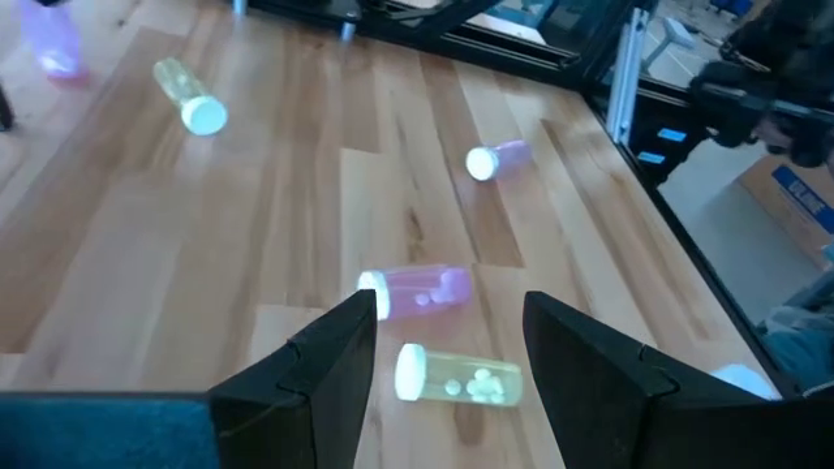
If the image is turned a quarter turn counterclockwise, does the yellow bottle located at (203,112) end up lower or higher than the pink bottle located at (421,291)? lower
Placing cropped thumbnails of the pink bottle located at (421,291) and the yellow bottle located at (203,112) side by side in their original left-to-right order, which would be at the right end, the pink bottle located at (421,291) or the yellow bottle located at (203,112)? the pink bottle
